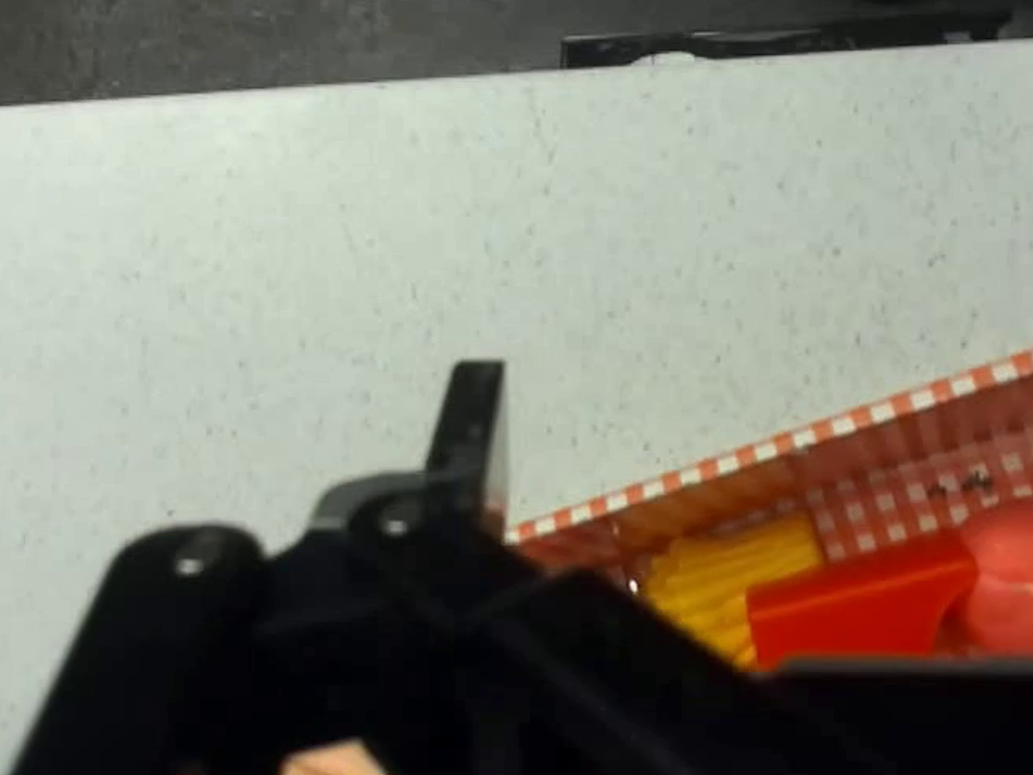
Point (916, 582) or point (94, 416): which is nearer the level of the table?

point (94, 416)

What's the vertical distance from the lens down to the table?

407 mm

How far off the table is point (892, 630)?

56 mm

